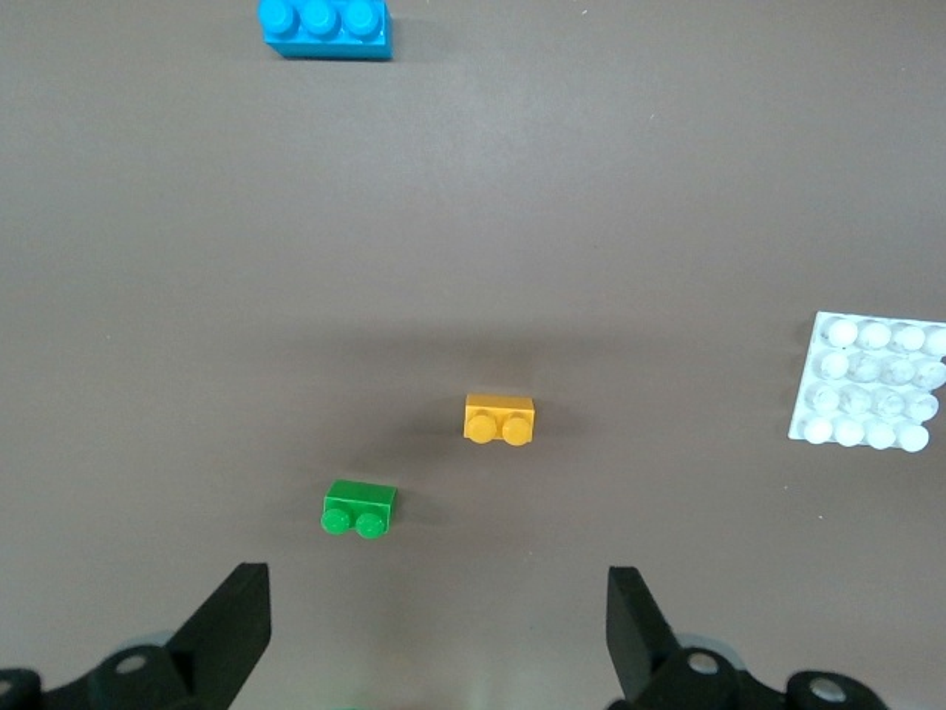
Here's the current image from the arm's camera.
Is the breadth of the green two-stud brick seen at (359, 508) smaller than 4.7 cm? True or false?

false

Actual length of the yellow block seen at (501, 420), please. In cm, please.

approximately 6.2 cm

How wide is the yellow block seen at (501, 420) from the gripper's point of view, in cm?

approximately 4.2 cm

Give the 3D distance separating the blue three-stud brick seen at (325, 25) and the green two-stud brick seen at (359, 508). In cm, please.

approximately 40.5 cm

